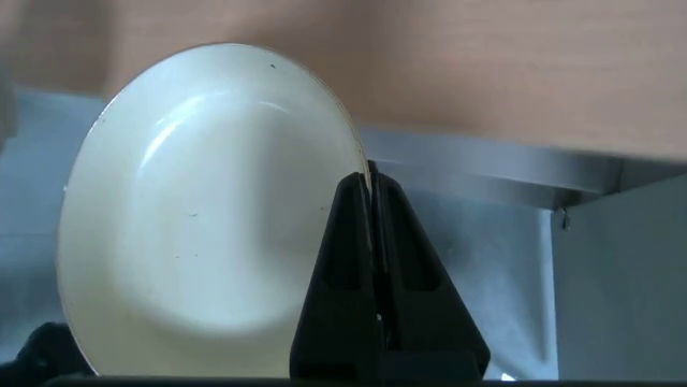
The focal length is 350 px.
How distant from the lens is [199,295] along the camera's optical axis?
0.160 meters

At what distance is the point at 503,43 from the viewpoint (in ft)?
0.607

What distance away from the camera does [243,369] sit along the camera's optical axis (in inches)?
5.70

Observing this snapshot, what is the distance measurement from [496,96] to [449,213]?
77.6cm

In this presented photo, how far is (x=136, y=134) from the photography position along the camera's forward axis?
168mm

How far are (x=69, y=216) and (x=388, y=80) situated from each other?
6.79 inches

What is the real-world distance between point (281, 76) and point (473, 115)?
0.331ft

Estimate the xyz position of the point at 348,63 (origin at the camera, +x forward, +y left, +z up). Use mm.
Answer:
(209, -4, 77)

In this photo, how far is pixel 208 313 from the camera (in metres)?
0.158

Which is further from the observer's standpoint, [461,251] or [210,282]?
[461,251]

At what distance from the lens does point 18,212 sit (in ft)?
1.644

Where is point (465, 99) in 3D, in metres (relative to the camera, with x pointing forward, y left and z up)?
(0.185, -0.066, 0.050)

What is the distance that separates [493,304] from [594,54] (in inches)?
32.67

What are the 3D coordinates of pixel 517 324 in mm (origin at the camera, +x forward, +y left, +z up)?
(855, -436, -325)

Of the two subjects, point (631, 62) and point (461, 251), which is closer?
point (631, 62)

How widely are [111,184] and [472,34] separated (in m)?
0.202

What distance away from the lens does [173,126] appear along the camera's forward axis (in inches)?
6.75

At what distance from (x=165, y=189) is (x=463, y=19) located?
18.4 cm

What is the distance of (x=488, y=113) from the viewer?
0.180m

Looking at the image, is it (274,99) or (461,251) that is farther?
(461,251)

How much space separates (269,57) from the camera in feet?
0.467
